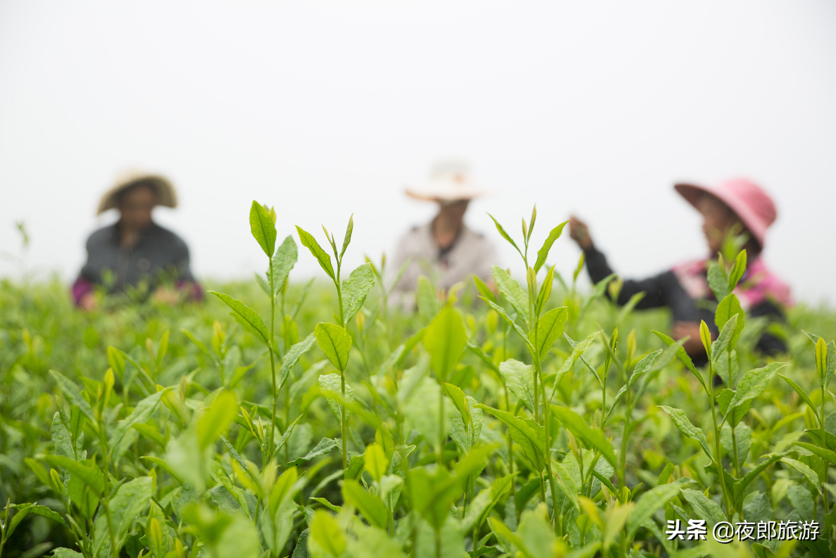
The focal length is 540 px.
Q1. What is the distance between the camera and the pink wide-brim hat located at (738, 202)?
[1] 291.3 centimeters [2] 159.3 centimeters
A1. 2

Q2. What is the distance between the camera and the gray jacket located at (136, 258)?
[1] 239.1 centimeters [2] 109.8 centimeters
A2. 1

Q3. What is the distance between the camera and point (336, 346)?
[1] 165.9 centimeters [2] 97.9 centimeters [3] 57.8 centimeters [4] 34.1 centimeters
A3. 3

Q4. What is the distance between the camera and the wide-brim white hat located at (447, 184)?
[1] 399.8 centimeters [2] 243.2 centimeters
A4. 2

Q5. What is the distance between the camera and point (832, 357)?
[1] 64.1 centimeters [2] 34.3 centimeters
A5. 1

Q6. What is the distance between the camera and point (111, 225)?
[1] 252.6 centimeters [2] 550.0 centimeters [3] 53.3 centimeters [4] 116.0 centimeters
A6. 1

